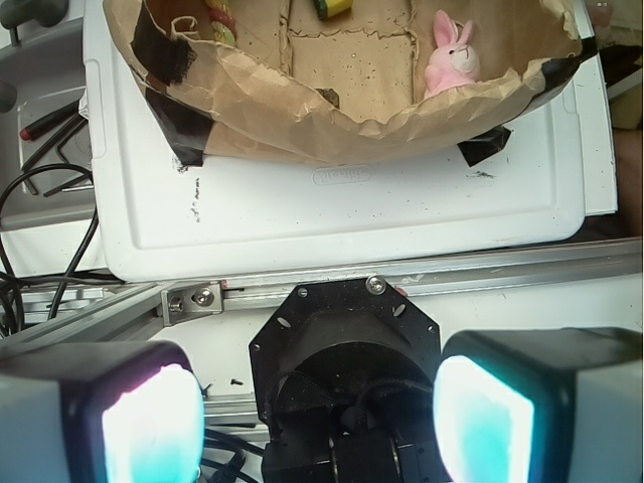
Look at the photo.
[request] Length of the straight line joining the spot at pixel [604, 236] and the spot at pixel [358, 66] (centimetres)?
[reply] 25.4
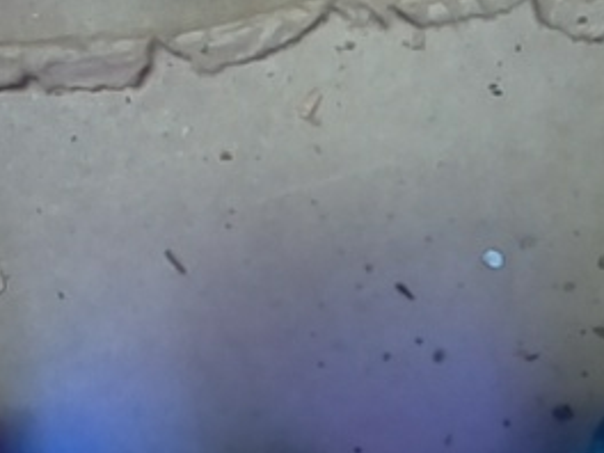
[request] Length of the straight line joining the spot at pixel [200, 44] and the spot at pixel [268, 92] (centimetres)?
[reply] 0.8
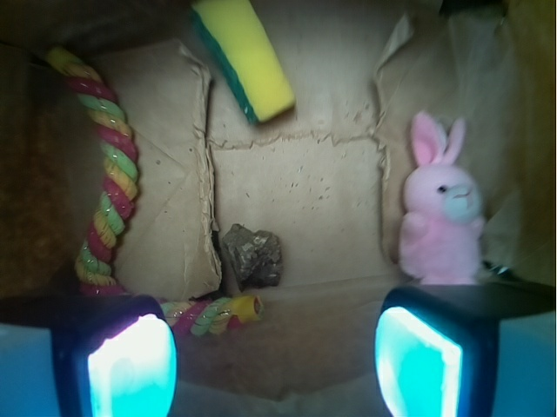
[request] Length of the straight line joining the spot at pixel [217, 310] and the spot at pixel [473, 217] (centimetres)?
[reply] 14.1
